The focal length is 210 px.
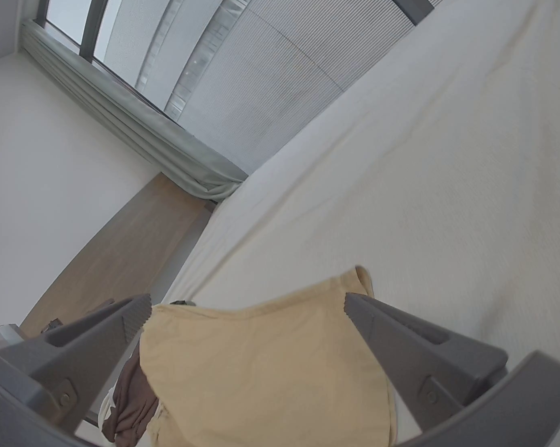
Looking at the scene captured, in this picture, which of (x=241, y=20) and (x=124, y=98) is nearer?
(x=241, y=20)

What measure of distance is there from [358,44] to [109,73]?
157.1 centimetres

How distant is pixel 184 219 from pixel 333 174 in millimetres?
1052

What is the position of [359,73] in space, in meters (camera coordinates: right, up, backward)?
(0.405, 0.693, -0.825)

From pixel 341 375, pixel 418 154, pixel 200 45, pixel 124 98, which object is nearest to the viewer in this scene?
pixel 341 375

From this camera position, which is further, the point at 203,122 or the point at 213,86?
the point at 203,122

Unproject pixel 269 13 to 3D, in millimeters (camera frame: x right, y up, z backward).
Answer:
(-10, 957, -679)

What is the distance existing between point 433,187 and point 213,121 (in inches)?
46.73

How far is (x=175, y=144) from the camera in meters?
1.09

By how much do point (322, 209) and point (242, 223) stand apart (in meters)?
0.40

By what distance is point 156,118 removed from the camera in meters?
1.02

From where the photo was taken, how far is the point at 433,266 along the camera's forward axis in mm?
177

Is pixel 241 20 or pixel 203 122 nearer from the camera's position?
pixel 241 20

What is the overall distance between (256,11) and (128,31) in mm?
822

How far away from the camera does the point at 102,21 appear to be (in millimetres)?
655

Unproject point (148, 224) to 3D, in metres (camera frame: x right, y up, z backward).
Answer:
(-0.742, -0.023, -1.050)

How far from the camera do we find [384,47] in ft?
2.35

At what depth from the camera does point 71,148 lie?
879 millimetres

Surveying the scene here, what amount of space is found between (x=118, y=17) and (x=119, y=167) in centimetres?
99.7

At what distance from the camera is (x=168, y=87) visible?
96.6 cm

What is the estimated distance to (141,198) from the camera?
107.8 centimetres

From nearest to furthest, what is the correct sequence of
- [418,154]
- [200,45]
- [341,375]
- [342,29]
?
[341,375]
[418,154]
[342,29]
[200,45]

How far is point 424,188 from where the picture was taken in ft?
0.76
